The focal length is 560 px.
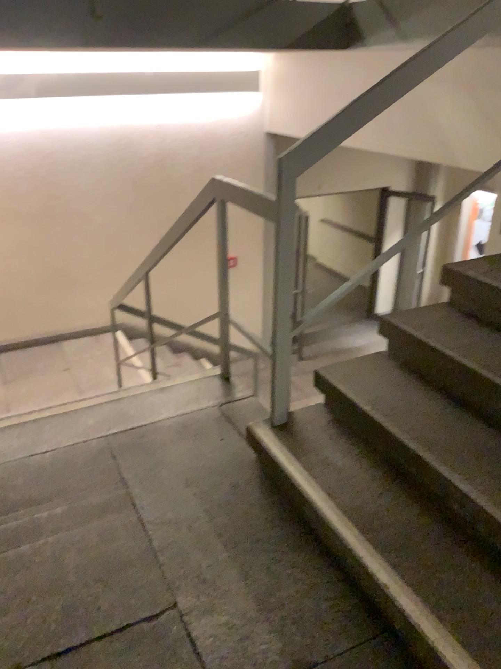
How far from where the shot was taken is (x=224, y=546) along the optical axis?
1.73 meters

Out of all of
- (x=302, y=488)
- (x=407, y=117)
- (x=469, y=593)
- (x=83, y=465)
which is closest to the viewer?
(x=469, y=593)

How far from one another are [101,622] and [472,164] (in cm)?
403

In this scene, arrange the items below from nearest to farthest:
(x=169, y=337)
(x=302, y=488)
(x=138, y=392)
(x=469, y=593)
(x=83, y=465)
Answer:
(x=469, y=593) → (x=302, y=488) → (x=83, y=465) → (x=138, y=392) → (x=169, y=337)

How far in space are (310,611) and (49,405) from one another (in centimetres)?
144

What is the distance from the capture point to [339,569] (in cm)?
164

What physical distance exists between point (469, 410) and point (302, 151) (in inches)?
38.2

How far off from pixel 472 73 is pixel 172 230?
2.82 metres

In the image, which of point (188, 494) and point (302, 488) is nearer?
point (302, 488)

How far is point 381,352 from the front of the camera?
2.23 metres

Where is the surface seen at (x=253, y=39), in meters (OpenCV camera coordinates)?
(0.03, -2.15, 4.18)

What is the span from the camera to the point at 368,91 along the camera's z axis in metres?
1.65

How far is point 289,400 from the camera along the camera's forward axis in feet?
6.77

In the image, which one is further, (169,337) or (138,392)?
(169,337)

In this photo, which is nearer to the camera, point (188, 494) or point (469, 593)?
point (469, 593)

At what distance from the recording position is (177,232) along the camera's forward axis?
2.65m

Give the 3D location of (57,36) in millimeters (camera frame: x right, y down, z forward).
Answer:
(-1337, -2020, 3891)

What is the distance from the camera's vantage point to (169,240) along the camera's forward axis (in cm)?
278

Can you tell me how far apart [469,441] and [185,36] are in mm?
3585

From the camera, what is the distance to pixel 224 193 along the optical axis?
212 cm

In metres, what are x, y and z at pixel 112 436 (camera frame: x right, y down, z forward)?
(-0.55, 0.44, 2.26)

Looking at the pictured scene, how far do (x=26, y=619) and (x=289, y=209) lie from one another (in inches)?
54.0

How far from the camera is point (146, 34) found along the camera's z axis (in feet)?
12.9
